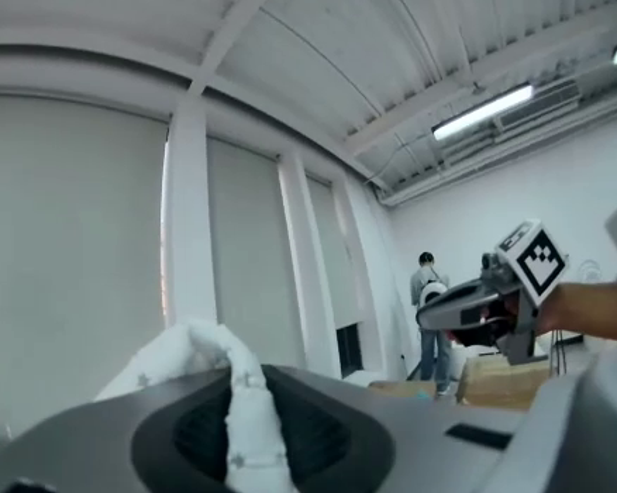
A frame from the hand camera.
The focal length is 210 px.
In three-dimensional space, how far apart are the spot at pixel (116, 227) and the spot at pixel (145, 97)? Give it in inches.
About 34.7 in.
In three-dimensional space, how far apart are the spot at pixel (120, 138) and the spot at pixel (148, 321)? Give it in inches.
About 41.2 in.
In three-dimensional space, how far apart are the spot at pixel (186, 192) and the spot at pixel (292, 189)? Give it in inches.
About 38.0 in.
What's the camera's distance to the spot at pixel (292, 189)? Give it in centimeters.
About 178.3 cm.
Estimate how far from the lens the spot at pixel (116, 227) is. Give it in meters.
About 0.752 m.
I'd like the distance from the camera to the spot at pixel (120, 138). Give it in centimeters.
About 84.7 cm.
